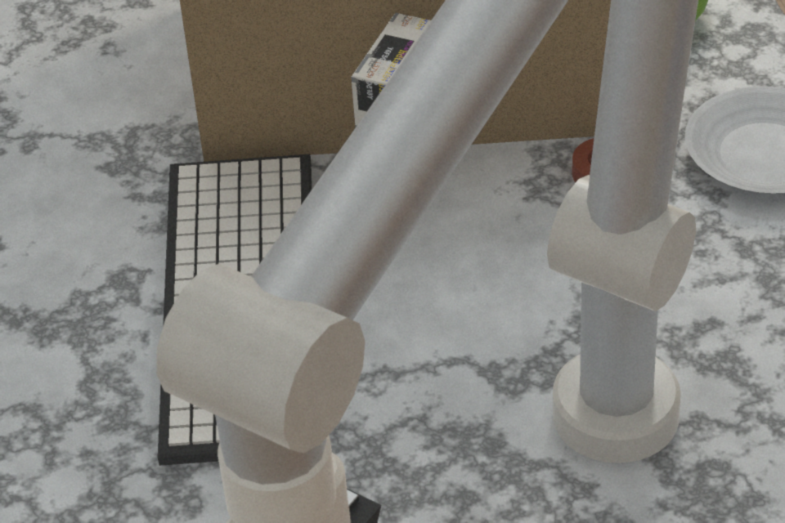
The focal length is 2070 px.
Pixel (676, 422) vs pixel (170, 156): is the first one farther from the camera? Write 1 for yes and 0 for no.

0

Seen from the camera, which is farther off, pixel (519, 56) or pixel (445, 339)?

pixel (445, 339)

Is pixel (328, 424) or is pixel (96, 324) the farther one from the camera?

pixel (96, 324)

